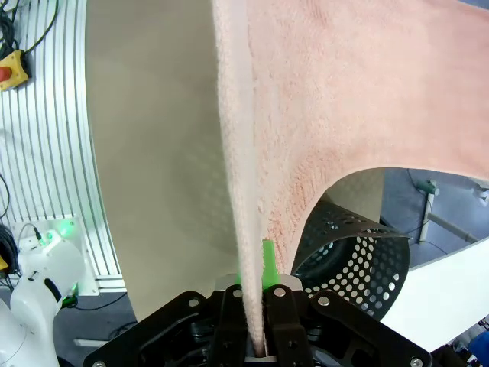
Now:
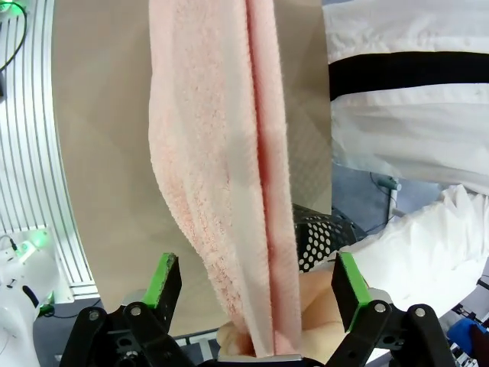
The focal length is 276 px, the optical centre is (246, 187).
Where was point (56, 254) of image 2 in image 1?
[82, 245]
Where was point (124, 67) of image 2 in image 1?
[166, 49]
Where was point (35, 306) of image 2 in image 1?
[57, 300]
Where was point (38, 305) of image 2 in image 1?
[61, 298]
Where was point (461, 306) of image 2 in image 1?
[484, 318]
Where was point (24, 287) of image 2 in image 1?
[47, 280]
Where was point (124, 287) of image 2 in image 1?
[155, 285]
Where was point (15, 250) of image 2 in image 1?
[39, 239]
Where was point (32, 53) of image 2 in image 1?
[64, 33]
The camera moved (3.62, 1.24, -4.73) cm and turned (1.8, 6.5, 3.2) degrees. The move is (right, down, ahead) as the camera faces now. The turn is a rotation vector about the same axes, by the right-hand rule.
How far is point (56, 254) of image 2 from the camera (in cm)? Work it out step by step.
Same point in image 1: (82, 245)
Lens distortion: too large to triangulate
Depth ≈ 62.0 cm
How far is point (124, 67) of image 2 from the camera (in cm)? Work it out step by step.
Same point in image 1: (166, 49)
Lens distortion: too large to triangulate
Depth ≈ 46.0 cm
